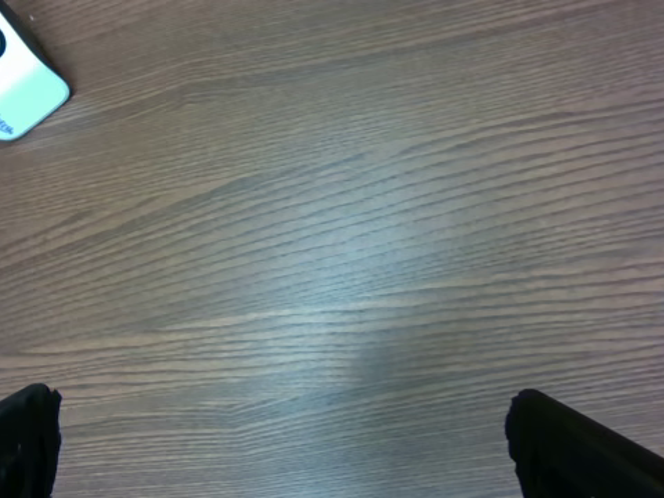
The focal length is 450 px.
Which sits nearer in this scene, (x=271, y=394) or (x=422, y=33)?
(x=271, y=394)

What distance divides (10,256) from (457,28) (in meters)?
0.463

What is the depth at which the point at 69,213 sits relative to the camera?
0.406 meters

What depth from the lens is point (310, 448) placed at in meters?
0.363

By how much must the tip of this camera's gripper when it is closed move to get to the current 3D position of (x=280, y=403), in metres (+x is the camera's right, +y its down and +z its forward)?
(-0.035, 0.093, 0.275)

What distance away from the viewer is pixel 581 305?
0.359m

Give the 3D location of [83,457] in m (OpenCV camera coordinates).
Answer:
(-0.219, 0.184, 0.377)

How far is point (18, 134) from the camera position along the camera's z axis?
0.414 meters

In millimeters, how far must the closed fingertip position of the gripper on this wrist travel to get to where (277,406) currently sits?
293

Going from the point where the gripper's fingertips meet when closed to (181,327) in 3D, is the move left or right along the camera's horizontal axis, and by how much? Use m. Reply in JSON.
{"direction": "left", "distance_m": 0.124}

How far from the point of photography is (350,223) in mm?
382

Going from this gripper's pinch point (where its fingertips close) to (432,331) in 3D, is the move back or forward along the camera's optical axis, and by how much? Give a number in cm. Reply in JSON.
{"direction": "forward", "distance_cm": 27.2}

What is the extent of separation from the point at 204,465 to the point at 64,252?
0.763 ft

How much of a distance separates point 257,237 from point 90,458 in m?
0.245

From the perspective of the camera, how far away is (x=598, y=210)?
367mm

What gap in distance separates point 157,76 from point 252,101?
101mm

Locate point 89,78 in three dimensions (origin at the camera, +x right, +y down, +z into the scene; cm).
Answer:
(-24.0, -16.9, 42.2)

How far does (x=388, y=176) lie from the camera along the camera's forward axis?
0.385 meters

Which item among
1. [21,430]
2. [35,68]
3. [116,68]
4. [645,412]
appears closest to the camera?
[21,430]

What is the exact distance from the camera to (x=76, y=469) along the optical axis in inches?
14.82

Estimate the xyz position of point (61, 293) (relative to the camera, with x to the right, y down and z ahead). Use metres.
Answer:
(-0.253, 0.042, 0.397)

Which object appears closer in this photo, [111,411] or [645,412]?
[645,412]

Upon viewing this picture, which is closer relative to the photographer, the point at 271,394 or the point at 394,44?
the point at 271,394

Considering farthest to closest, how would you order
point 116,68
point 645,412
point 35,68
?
1. point 116,68
2. point 35,68
3. point 645,412

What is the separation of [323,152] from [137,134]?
178 millimetres

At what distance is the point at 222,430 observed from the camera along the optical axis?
37.0 centimetres

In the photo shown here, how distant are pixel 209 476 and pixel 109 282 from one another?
0.191m
